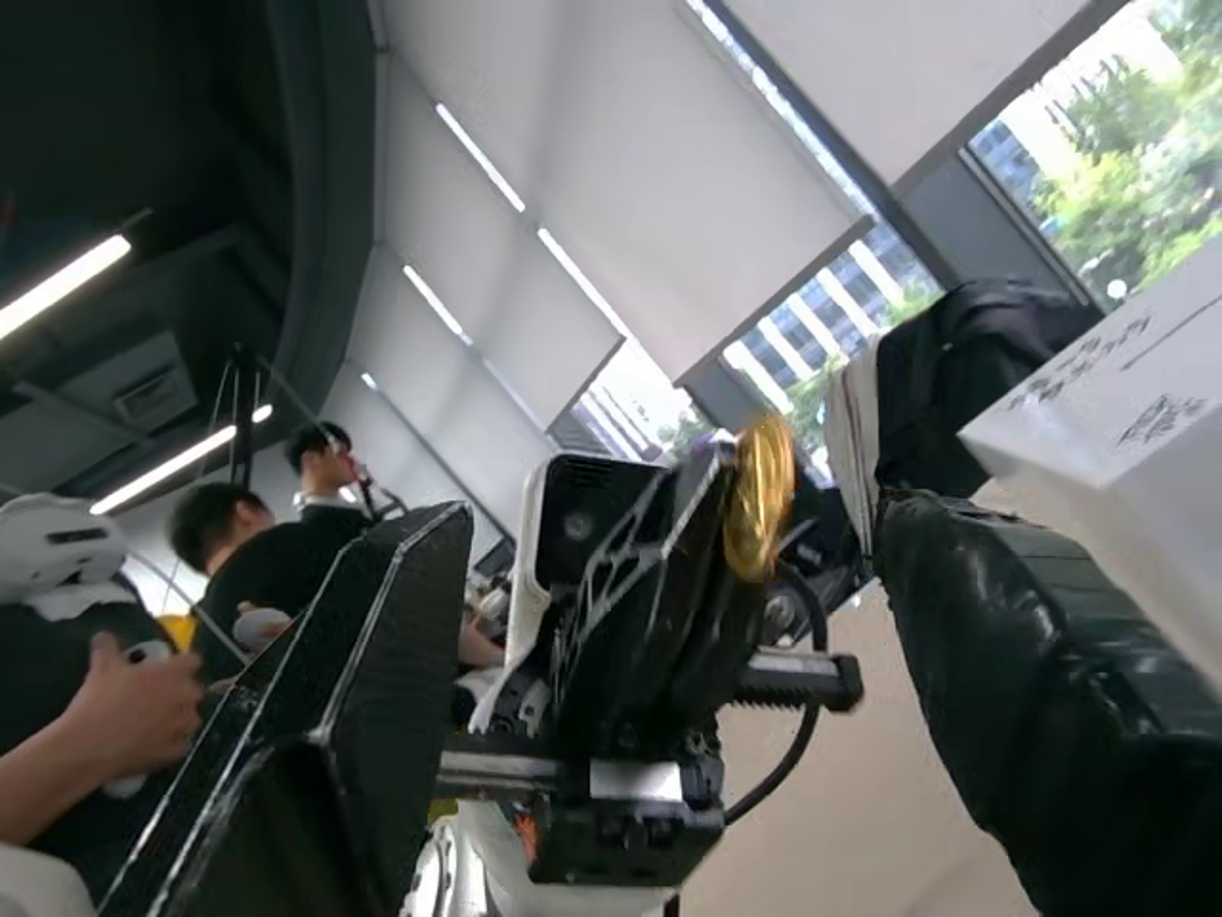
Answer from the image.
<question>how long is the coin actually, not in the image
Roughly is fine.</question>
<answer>Roughly 2 cm</answer>
